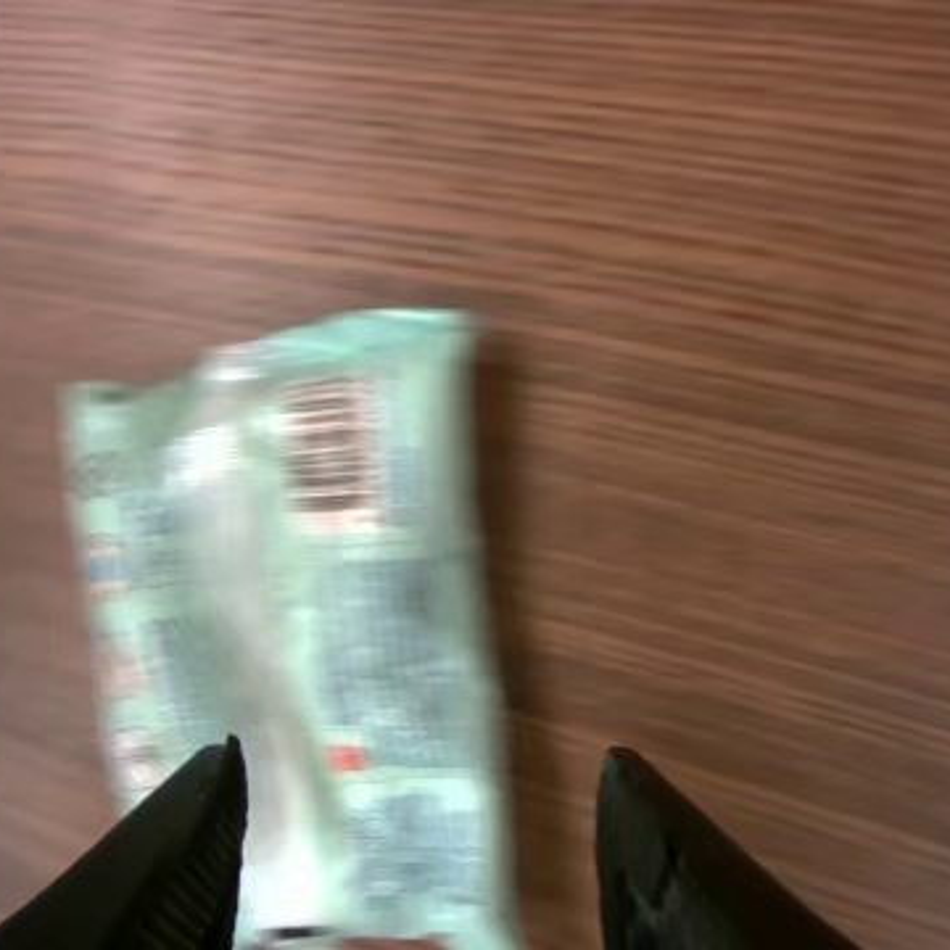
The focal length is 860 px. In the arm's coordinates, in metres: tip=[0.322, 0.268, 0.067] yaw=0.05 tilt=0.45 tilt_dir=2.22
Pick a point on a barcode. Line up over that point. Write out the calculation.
Barcode: pixel (331, 405)
Where the gripper would land: (522, 626)
Error right in the image ≈ -0.032 m
Error up in the image ≈ 0.044 m
Image right, in the arm's axes = (cos(yaw), sin(yaw)) = (cos(0.05), sin(0.05)) = (0.999, 0.050)
Image up, in the arm's axes = (-sin(yaw), cos(yaw)) = (-0.050, 0.999)
Move = error right × image right + error up × image up = -0.032 × (0.999, 0.050) + 0.044 × (-0.050, 0.999) = (-0.034, 0.042) m
Goal = tip + move = (0.322, 0.268) + (-0.034, 0.042) = (0.288, 0.310) m
Distance to move = √((-0.034)² + 0.042²) = 0.054 m
Lined up to begin with (within 0.02 m)? 0.054 ≥ 0.02, so no
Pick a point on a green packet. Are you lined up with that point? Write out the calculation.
Green packet: pixel (278, 531)
Where the gripper would land: (522, 626)
Error right in the image ≈ -0.041 m
Error up in the image ≈ 0.020 m
Image right, in the arm's axes = (cos(yaw), sin(yaw)) = (cos(0.05), sin(0.05)) = (0.999, 0.050)
Image up, in the arm's axes = (-sin(yaw), cos(yaw)) = (-0.050, 0.999)
Move = error right × image right + error up × image up = -0.041 × (0.999, 0.050) + 0.020 × (-0.050, 0.999) = (-0.042, 0.018) m
Goal = tip + move = (0.322, 0.268) + (-0.042, 0.018) = (0.280, 0.286) m
Distance to move = √((-0.042)² + 0.018²) = 0.046 m
Lined up (within 0.02 m)? 0.046 ≥ 0.02, so no
